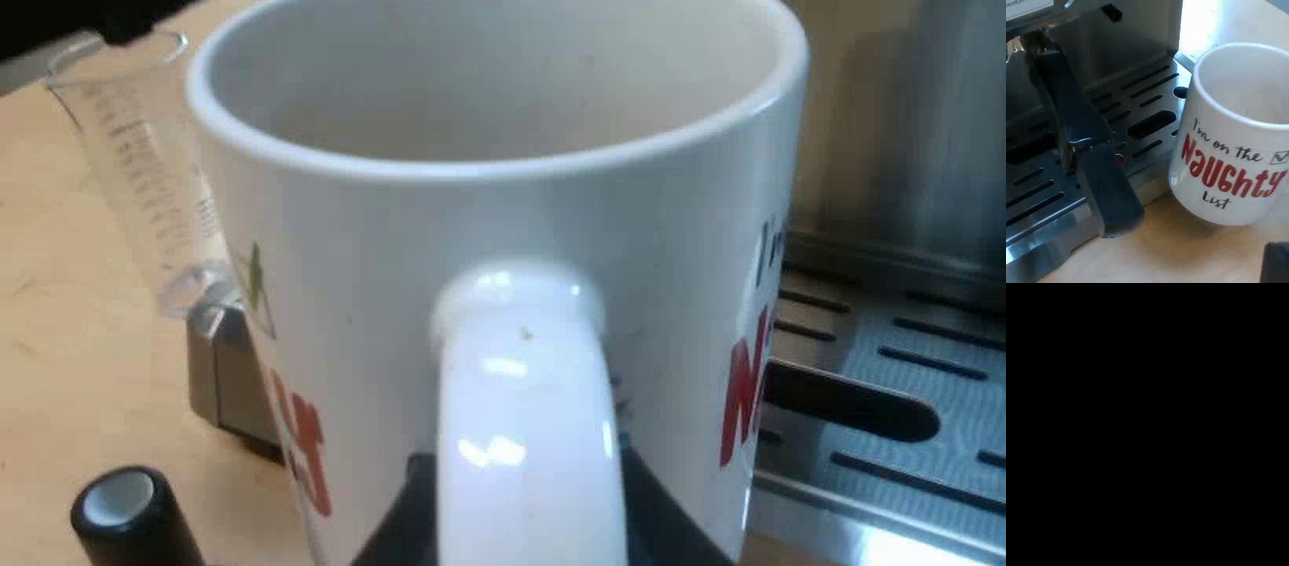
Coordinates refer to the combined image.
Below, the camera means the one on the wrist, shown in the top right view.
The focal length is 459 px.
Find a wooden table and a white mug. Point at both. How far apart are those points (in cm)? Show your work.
Wooden table: pixel (1217, 274), depth ≈ 40.7 cm
White mug: pixel (1247, 137), depth ≈ 28.0 cm
Difference across the image ≈ 11.0 cm
Depth difference = 40.7 − 28.0 = 12.7 cm
Straight-line distance = √(difference across the image² + depth difference²) = √(11.0² + 12.7²) = 16.8 cm
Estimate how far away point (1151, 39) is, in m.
0.47
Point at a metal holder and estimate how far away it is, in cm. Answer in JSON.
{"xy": [1088, 145], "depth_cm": 22.7}
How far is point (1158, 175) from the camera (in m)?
0.41
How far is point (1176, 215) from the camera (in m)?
0.44
